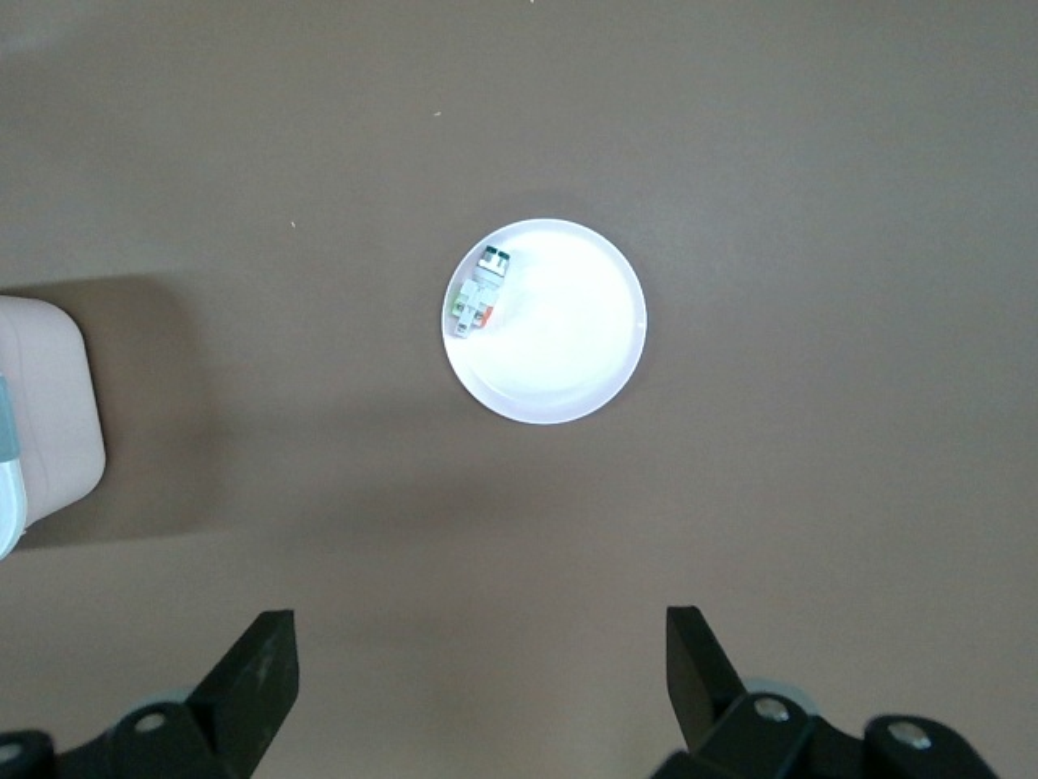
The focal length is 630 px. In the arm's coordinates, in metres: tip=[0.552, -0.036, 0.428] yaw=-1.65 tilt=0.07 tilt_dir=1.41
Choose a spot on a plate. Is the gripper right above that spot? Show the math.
Plate: pixel (560, 344)
Spot straight below the gripper: (536, 405)
Error right in the picture ≈ 0.022 m
Error up in the picture ≈ 0.056 m
Picture right, in the arm's axes = (cos(yaw), sin(yaw)) = (cos(-1.65), sin(-1.65)) = (-0.079, -0.997)
Picture up, in the arm's axes = (-sin(yaw), cos(yaw)) = (0.997, -0.079)
Move = error right × picture right + error up × picture up = 0.022 × (-0.079, -0.997) + 0.056 × (0.997, -0.079) = (0.054, -0.026) m
Goal = tip + move = (0.552, -0.036) + (0.054, -0.026) = (0.606, -0.062) m
Distance to move = √(0.054² + (-0.026)²) = 0.060 m
Lined up (within 0.02 m)? 0.060 ≥ 0.02, so no
